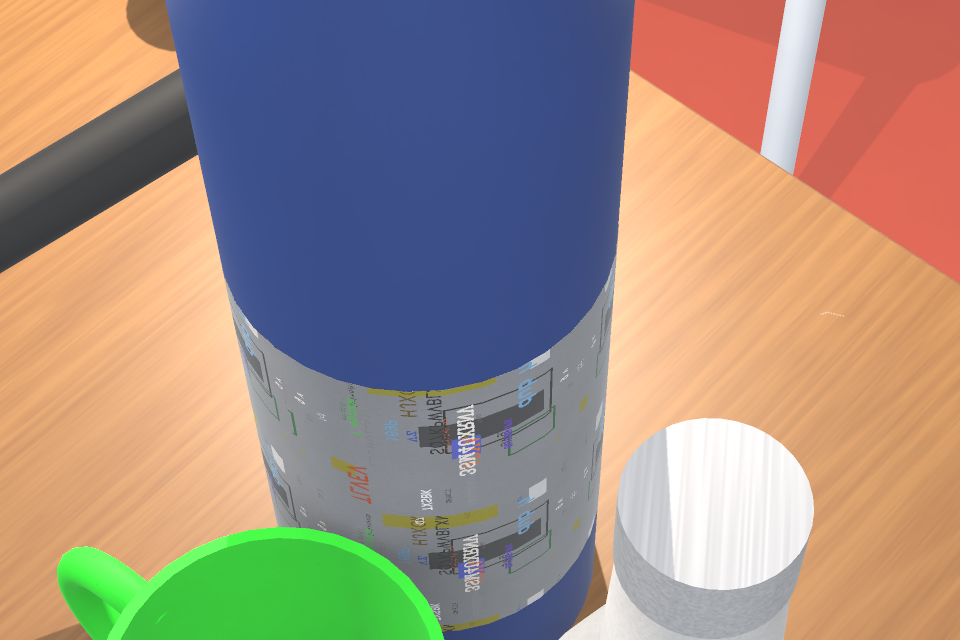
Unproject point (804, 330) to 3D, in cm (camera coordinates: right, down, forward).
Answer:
(10.0, 0.3, 58.7)

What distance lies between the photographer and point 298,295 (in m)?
0.374

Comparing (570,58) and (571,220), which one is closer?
(570,58)

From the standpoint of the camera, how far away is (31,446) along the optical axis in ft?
1.861

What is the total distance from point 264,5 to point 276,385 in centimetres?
11.4

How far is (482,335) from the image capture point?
1.245 ft

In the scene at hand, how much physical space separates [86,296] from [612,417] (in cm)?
17.0

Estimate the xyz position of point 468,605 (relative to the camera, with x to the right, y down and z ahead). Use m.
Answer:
(-0.003, 0.072, 0.477)

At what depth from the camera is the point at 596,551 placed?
1.786ft

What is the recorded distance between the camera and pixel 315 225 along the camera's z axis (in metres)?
0.351

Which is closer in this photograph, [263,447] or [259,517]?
[263,447]

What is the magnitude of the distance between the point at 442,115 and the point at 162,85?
18.0cm

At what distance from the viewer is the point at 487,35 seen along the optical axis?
1.058 feet

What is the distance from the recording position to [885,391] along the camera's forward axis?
0.574m

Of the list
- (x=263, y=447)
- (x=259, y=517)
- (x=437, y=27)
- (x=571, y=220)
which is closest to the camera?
(x=437, y=27)

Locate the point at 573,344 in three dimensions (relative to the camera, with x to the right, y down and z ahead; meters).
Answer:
(0.020, 0.005, 0.406)

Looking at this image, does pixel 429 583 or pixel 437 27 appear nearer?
pixel 437 27

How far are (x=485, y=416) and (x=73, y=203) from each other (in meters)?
0.140

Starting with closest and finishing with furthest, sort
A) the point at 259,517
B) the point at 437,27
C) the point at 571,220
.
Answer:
the point at 437,27 < the point at 571,220 < the point at 259,517

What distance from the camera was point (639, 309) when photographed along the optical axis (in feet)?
1.942

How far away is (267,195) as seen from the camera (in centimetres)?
35.1

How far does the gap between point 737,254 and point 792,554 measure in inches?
12.81

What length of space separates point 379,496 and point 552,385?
0.166 feet
